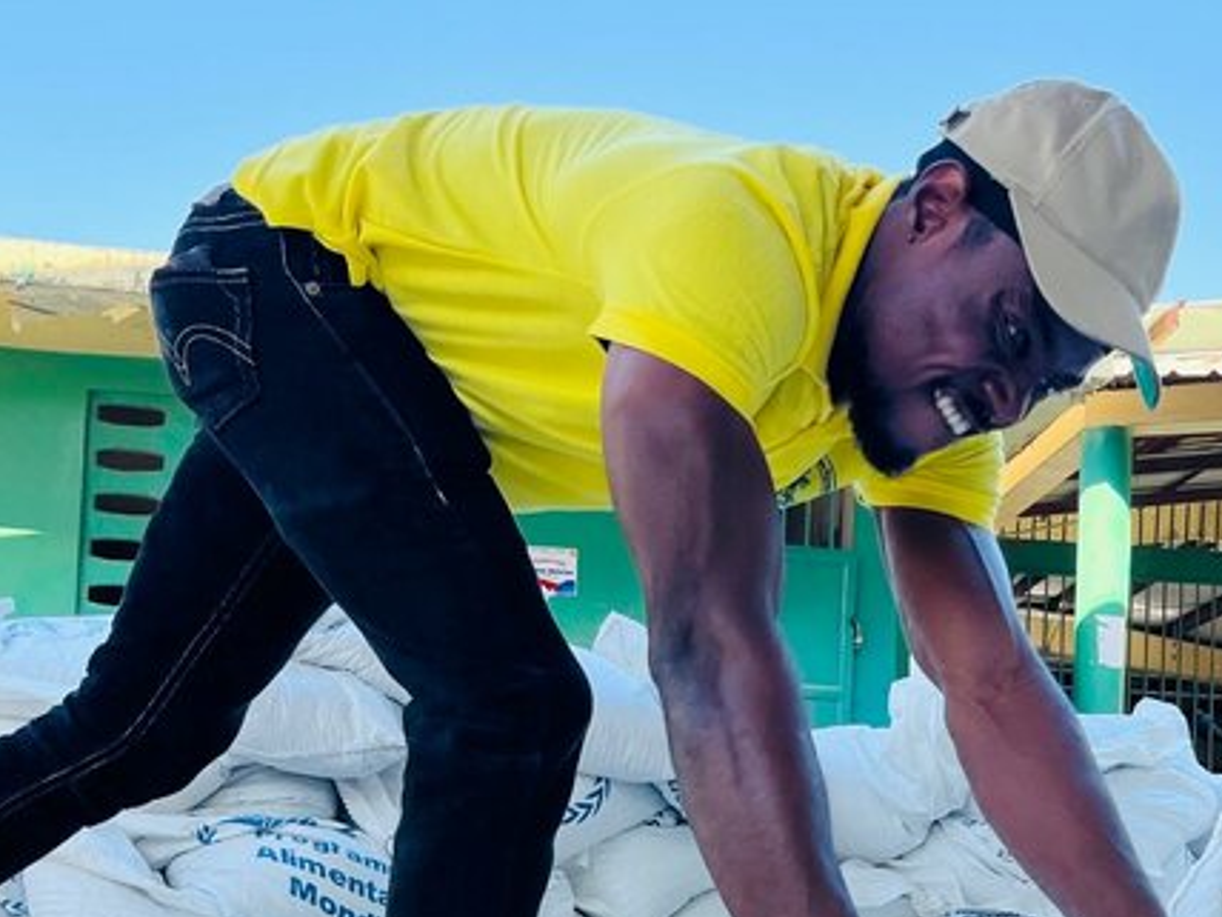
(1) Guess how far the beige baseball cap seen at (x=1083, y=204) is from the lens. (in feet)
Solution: about 6.3 feet
